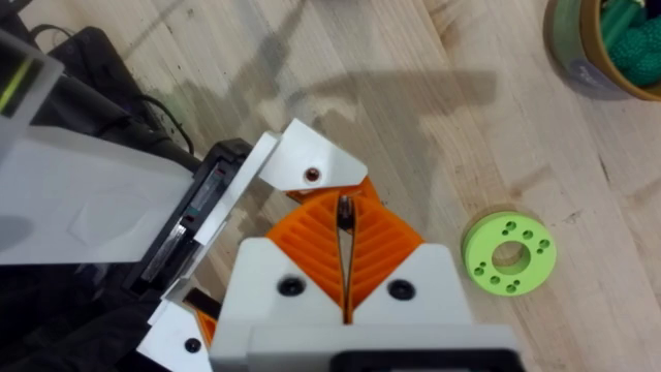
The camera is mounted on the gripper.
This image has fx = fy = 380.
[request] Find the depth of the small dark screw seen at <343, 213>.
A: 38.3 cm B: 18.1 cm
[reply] B
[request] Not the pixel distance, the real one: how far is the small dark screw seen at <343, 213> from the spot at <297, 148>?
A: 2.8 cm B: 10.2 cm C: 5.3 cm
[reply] C
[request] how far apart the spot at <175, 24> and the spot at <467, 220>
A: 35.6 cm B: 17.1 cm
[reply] A
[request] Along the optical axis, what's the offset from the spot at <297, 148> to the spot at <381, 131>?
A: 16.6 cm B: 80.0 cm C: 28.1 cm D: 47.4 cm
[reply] A
